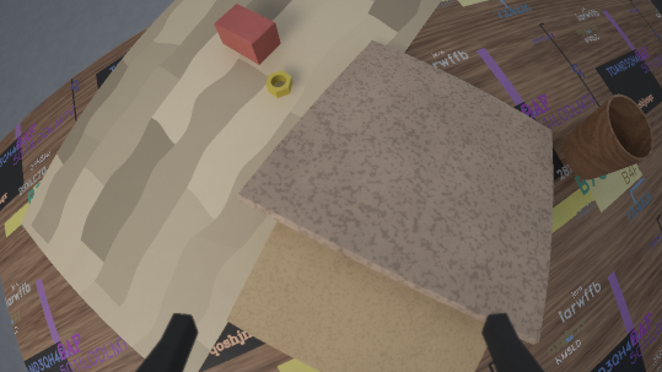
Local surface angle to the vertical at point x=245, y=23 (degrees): 90 degrees
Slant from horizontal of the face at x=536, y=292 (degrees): 23 degrees
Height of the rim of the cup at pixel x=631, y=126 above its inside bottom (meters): 0.068 m
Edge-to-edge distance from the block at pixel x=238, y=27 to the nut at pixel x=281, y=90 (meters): 0.021 m
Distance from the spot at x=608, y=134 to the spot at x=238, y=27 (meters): 0.305 m
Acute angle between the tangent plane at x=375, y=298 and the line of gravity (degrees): 90 degrees
